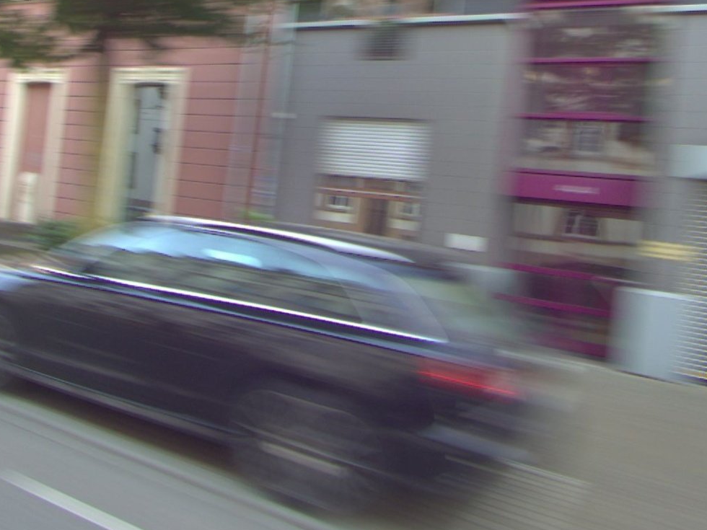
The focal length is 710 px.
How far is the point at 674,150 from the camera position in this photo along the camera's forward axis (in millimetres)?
9344

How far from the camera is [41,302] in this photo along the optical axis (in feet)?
16.2

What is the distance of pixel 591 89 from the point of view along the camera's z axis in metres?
10.4

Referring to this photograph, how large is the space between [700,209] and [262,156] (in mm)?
6655

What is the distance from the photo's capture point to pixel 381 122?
1127 cm

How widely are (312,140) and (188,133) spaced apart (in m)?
2.66

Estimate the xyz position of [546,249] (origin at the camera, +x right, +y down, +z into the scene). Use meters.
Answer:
(3.42, -0.28, 13.02)

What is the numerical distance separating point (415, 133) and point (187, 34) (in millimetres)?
4704

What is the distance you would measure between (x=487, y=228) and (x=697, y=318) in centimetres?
288

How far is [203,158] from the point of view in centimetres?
1269

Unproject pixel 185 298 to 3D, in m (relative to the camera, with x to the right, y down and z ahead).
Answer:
(-1.05, 0.20, 4.40)

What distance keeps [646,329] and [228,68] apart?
25.8ft

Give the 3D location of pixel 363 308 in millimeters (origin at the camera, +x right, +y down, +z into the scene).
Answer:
(50, 238, 4047)

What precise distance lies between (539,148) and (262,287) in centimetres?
861

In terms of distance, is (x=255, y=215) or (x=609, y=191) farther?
(x=255, y=215)

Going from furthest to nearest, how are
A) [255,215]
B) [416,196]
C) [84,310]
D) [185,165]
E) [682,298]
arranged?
1. [185,165]
2. [255,215]
3. [416,196]
4. [682,298]
5. [84,310]

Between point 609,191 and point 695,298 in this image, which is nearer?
point 695,298

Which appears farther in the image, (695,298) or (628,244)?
(628,244)

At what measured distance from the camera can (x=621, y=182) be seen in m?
10.2

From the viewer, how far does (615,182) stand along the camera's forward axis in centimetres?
1017

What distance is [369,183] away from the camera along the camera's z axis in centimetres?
1139

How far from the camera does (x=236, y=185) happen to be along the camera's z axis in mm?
12169

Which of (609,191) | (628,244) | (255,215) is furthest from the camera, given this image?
(628,244)
